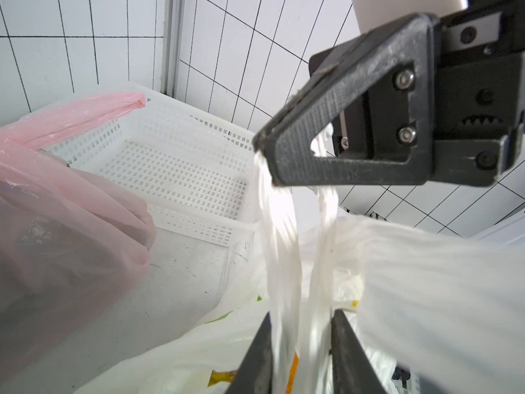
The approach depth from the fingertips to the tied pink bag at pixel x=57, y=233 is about eleven centimetres.
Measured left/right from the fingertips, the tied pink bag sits twenty-two centimetres to the left.
